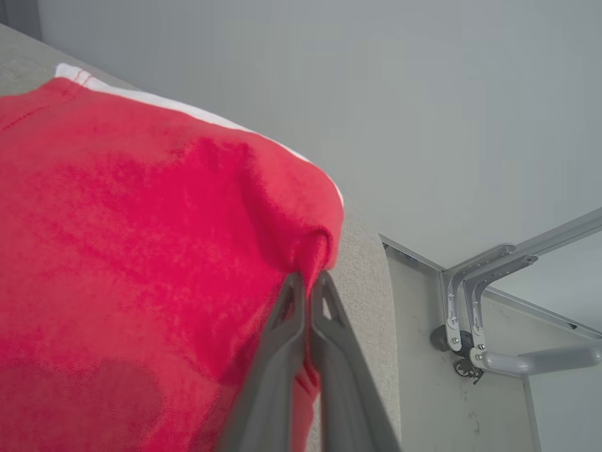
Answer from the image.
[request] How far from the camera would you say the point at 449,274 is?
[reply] 81 cm or so.
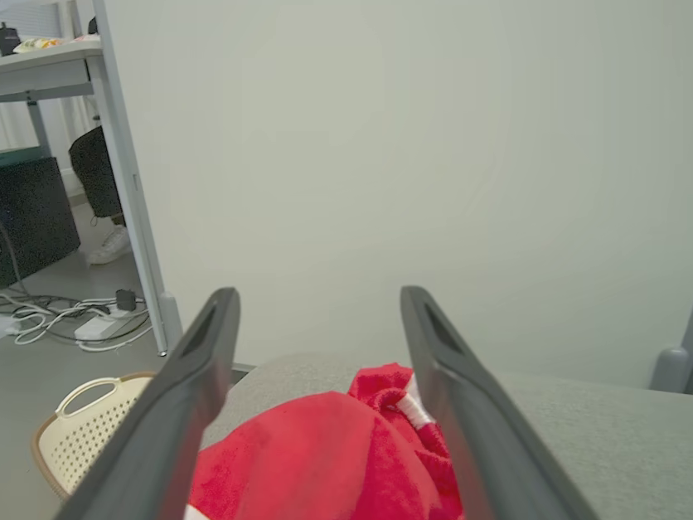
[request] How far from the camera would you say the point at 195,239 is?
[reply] 84 cm or so.
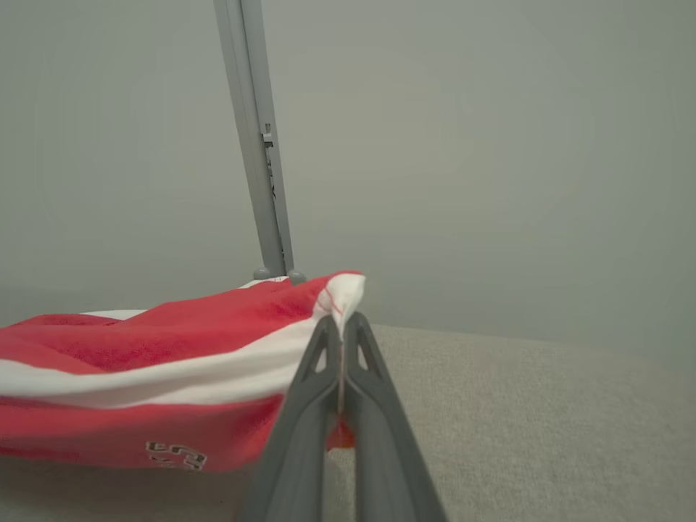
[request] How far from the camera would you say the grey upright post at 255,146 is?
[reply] 62 cm or so.
